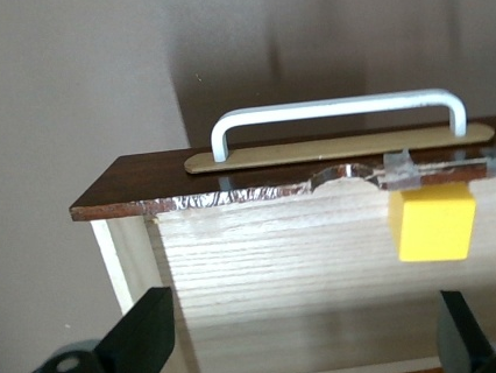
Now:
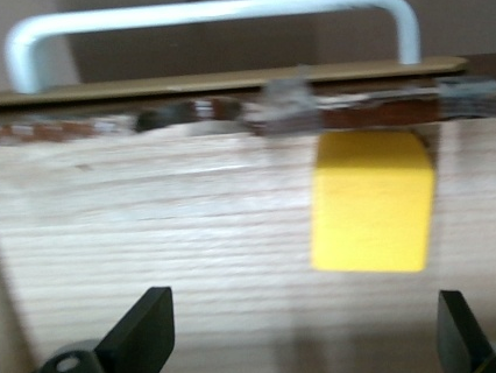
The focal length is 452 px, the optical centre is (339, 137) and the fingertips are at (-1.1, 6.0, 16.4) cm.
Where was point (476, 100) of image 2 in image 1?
out of view
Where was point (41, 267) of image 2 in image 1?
[194, 267]
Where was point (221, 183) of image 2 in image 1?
[325, 205]
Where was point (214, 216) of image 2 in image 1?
[318, 227]
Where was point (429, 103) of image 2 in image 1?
[481, 170]
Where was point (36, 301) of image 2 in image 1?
[188, 290]
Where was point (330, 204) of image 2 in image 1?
[413, 223]
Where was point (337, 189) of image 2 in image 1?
[417, 214]
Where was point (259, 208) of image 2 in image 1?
[349, 220]
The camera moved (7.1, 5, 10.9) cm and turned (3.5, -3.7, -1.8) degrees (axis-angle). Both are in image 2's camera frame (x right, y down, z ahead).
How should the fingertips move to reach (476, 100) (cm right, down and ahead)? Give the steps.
Match in image 1: out of view, so can't triangulate
Depth by eye ~ 15.1 cm
Right of the camera = (x - centre x) * depth / focal length = (476 - 339) * 15.1 / 452 = 4.6 cm
Down from the camera = (y - centre y) * depth / focal length = (100 - 137) * 15.1 / 452 = -1.2 cm
Offset = (right, down, depth) - fingertips = (4.6, -1.2, 15.1) - (-1.1, 6.0, 16.4) = (5.7, -7.2, -1.3) cm
Between the fingers? no
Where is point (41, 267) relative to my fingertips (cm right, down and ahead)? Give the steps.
Match in image 1: (194, 267)
Lens distortion: small
With the camera's turn undone = (194, 267) rotated by (-3.5, 3.7, 1.8) degrees = (219, 290)
Disparity in x = 219 - 41 = 178 px
Pixels from centre = 219 - 339 = -120 px
Depth = (focal length * move right - pixels from centre * move ahead) / disparity = (452 * 7.1 - (-120) * 10.9) / 178 = (3209.2 - (-1308)) / 178 = 4517.2 / 178 = 25.4 cm
Right of the camera ~ -17.0 cm
Down from the camera ~ 7.4 cm
Offset = (right, down, depth) - fingertips = (-17.0, 7.4, 25.4) - (-1.1, 6.0, 16.4) = (-15.9, 1.4, 9.0) cm
Between the fingers? no
